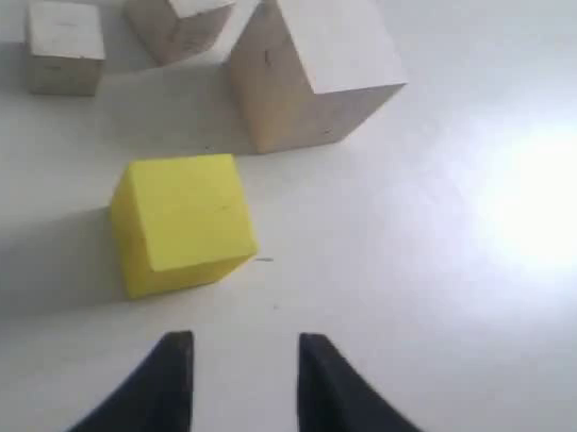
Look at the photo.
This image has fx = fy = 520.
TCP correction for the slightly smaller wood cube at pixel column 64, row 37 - 10.6 centimetres left; 7.0 centimetres up
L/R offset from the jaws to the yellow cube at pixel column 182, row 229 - 3.4 centimetres left
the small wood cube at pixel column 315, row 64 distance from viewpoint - 31.8 centimetres
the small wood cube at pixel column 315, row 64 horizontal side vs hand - right
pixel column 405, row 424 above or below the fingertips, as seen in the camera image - below
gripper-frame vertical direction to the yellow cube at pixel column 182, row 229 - down
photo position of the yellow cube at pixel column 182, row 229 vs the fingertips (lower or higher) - higher
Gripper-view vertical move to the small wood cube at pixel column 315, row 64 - up
